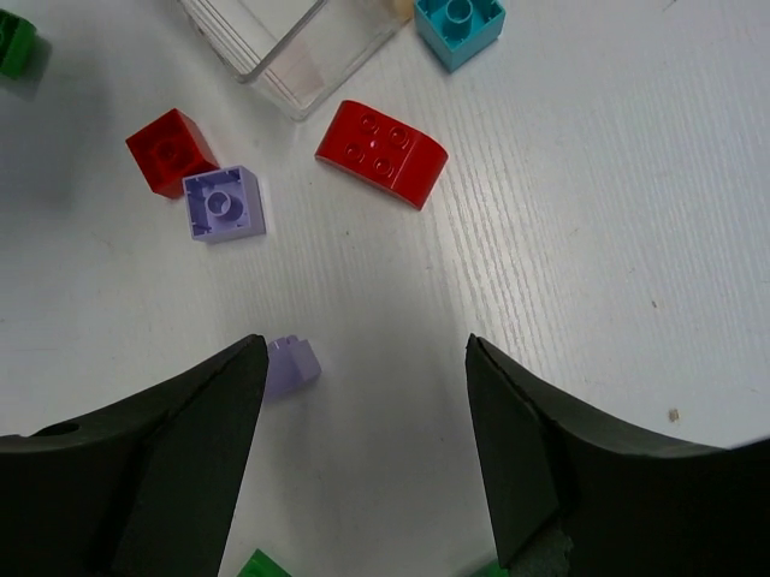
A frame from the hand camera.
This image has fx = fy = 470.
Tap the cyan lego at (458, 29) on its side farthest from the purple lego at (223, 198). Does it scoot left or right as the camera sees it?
left
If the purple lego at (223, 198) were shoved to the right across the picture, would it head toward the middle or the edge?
the middle
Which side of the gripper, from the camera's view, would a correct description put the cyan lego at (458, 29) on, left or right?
right
